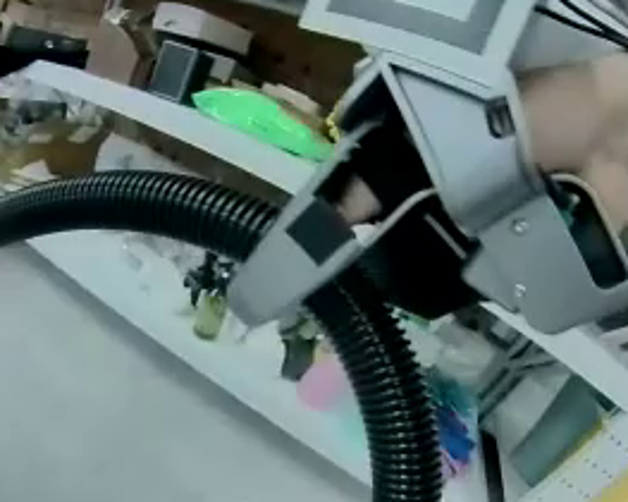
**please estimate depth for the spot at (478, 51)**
93 mm

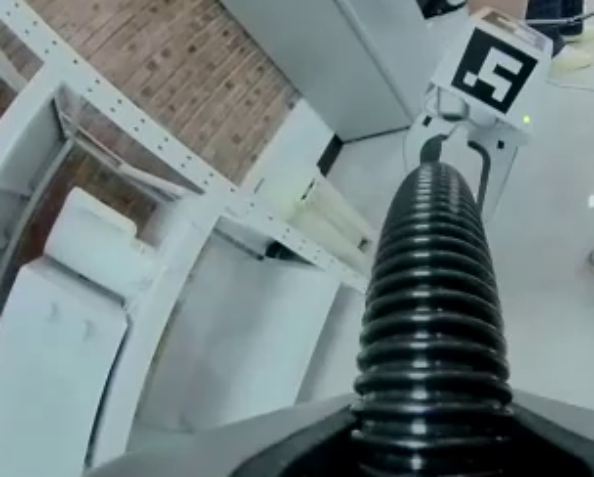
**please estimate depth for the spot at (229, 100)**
1351 mm

